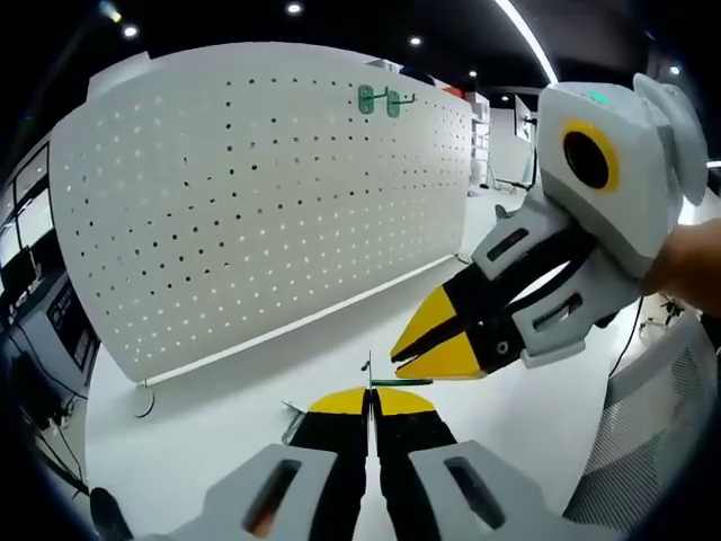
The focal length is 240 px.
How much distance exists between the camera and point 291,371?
0.884 feet

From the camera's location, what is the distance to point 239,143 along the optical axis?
19.7cm

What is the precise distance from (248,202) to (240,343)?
7.48 inches

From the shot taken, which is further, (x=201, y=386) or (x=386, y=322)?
(x=386, y=322)

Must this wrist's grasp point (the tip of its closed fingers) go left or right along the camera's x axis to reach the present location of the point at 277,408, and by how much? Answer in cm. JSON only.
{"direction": "left", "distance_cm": 9.5}

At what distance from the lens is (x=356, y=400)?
3.49 inches

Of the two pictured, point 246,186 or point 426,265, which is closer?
point 246,186

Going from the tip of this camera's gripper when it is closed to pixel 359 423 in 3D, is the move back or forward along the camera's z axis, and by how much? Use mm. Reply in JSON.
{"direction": "back", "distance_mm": 53}

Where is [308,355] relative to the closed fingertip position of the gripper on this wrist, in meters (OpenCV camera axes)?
(-0.074, 0.053, 0.170)

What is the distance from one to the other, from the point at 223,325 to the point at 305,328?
12.2 centimetres

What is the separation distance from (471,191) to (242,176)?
163.0 centimetres

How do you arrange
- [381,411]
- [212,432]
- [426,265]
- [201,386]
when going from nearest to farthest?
1. [381,411]
2. [212,432]
3. [201,386]
4. [426,265]

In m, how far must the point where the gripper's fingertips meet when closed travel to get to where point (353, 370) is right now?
0.164

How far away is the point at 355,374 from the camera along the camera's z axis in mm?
267

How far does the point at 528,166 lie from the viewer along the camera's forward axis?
1628mm

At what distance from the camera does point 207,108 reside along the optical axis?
155 millimetres

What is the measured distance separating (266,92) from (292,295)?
10.37 inches

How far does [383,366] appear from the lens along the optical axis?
279 millimetres

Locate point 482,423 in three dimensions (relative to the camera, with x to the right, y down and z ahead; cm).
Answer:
(12.3, 15.6, 19.6)

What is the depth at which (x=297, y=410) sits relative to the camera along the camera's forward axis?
21.6cm

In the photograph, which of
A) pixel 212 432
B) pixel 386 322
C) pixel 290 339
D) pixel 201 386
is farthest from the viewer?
pixel 386 322

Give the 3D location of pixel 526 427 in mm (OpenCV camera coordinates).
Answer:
(176, 166, 177)

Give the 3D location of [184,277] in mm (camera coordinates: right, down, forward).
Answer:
(-207, 2, 212)

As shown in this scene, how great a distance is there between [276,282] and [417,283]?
0.261 meters

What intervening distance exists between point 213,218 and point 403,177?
11.21 inches

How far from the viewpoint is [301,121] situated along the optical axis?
0.226 metres

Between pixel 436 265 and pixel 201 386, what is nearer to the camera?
pixel 201 386
